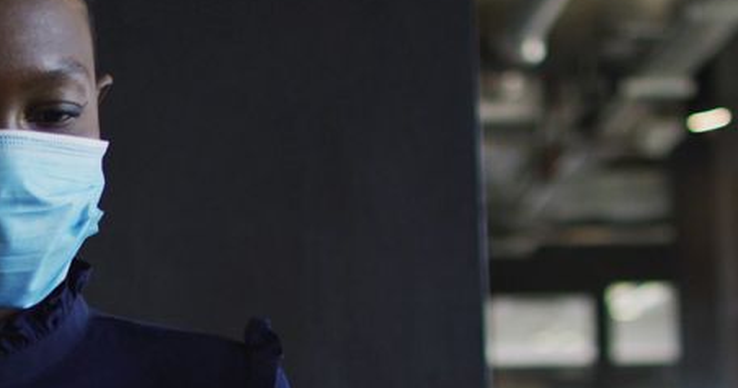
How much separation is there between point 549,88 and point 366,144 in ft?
25.4

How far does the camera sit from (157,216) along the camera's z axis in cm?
215

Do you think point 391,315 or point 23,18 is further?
point 391,315

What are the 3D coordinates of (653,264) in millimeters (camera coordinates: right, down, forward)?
(2430, 612, 14766)

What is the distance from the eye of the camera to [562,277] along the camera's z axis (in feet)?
48.0

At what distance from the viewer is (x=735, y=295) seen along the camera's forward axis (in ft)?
27.7

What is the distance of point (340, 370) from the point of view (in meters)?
2.14

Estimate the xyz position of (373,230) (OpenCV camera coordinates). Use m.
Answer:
(0.00, 0.05, 2.17)

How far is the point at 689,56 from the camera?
8263 mm

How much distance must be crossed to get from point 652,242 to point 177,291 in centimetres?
1282

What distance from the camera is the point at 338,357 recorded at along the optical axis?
2.15 metres

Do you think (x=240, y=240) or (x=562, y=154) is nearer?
(x=240, y=240)

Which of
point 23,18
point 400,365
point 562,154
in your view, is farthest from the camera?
point 562,154

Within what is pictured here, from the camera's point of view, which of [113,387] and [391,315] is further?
[391,315]

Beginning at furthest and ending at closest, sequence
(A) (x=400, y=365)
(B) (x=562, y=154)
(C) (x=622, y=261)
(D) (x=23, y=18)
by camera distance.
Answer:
(C) (x=622, y=261), (B) (x=562, y=154), (A) (x=400, y=365), (D) (x=23, y=18)

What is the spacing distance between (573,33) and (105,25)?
733cm

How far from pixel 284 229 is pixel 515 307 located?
1279cm

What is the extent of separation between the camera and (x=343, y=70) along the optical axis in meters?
2.20

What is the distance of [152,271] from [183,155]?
0.50ft

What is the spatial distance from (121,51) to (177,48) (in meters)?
0.07

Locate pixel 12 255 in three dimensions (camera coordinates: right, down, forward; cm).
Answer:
(-27, 5, 128)

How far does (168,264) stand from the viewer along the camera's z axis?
214 cm

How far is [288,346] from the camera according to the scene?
2147 mm
